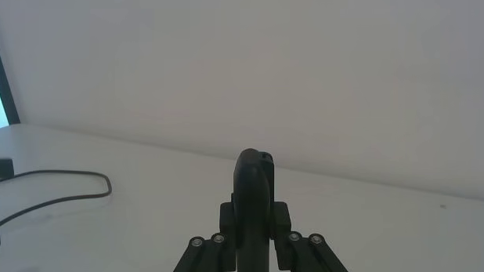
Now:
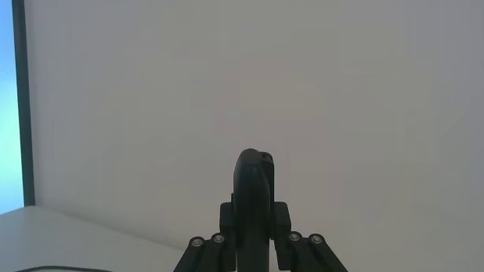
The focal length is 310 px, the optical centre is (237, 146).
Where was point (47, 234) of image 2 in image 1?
[35, 147]
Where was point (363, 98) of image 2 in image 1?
out of view
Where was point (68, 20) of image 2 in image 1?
out of view
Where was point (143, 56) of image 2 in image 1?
out of view
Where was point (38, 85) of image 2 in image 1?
out of view
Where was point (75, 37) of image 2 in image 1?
out of view
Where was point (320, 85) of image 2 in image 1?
out of view
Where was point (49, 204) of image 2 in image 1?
[35, 123]
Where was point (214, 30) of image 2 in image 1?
out of view
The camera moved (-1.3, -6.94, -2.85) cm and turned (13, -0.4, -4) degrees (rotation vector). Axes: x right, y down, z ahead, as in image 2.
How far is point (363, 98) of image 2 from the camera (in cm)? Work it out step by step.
Match in image 1: out of view, so can't triangulate
Depth: about 45.4 cm
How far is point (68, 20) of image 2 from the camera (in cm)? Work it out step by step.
Match in image 1: out of view, so can't triangulate
Depth: about 63.9 cm
